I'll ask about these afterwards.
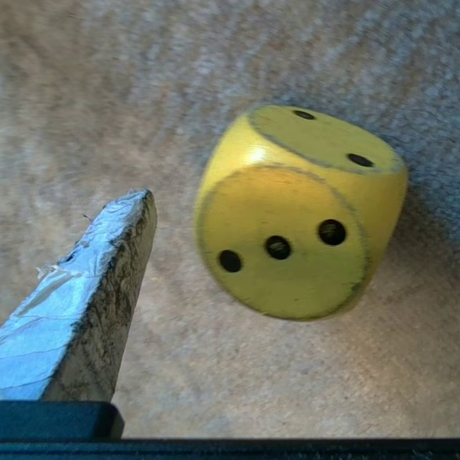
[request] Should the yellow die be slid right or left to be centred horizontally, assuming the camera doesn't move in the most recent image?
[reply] left
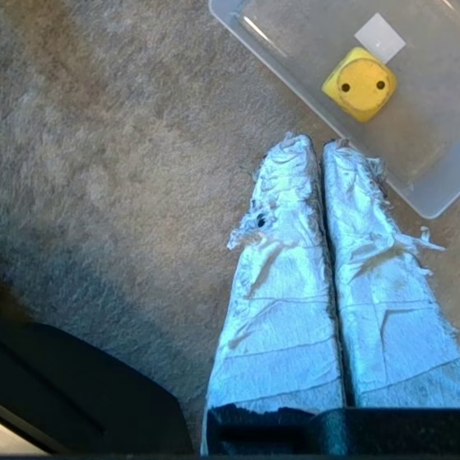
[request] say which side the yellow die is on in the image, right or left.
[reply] right
